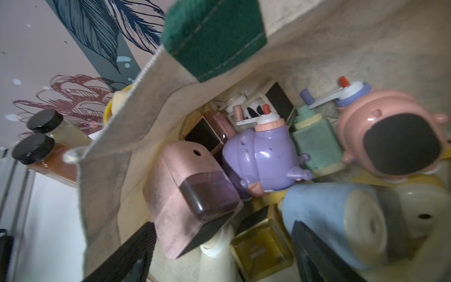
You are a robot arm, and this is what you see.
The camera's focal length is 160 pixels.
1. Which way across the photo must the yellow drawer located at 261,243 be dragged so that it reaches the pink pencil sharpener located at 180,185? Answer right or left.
left
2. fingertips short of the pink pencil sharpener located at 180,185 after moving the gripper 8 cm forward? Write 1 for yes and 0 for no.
0
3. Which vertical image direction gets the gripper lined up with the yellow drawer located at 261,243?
down
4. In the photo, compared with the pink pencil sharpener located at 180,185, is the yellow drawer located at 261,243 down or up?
down
